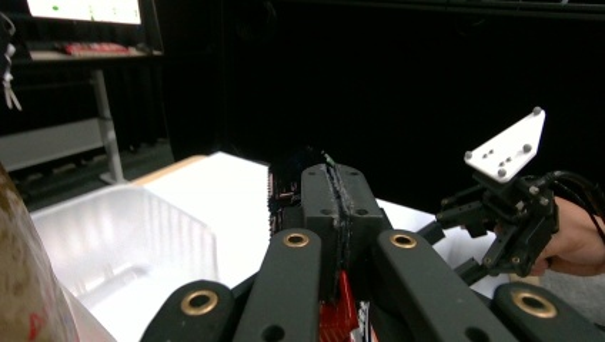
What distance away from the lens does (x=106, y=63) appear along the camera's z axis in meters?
1.060

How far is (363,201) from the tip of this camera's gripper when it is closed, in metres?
0.025

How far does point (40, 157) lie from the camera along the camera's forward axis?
1.423 meters

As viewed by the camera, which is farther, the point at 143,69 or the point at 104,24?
the point at 143,69

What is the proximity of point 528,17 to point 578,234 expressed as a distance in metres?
0.992

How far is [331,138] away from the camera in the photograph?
57.34 inches

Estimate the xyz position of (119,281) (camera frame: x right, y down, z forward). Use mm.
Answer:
(-181, 111, 306)

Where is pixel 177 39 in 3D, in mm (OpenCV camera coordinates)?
(-543, -579, 1353)

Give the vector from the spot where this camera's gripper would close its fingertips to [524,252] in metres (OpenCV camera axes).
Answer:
(0.182, 0.065, 0.152)

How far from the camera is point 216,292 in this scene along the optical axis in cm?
5.7

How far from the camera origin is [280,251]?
6.5 cm

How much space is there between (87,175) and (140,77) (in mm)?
725

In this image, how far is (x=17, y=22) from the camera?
120.3 cm

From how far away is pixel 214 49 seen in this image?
144.6 cm

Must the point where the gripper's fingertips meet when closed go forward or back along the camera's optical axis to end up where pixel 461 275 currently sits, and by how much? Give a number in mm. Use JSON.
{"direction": "forward", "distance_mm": 167}

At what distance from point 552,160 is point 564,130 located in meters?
0.107

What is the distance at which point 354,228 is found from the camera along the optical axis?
0.265 ft

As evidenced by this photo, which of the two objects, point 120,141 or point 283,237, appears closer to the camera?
point 283,237

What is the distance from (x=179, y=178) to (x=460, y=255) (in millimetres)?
432

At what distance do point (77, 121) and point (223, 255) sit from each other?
5.388 feet

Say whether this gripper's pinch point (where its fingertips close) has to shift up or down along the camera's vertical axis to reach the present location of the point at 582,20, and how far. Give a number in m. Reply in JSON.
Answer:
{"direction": "up", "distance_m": 0.455}

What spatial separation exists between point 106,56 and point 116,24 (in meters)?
0.574

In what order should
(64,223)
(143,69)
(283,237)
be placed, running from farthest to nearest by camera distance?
(143,69) > (64,223) > (283,237)

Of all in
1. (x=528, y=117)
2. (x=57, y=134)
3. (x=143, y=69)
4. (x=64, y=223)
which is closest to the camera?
(x=64, y=223)

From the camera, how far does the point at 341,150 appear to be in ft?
4.769

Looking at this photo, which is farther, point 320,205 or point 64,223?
point 64,223

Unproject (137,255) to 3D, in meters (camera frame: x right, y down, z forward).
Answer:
(-0.170, 0.089, 0.319)
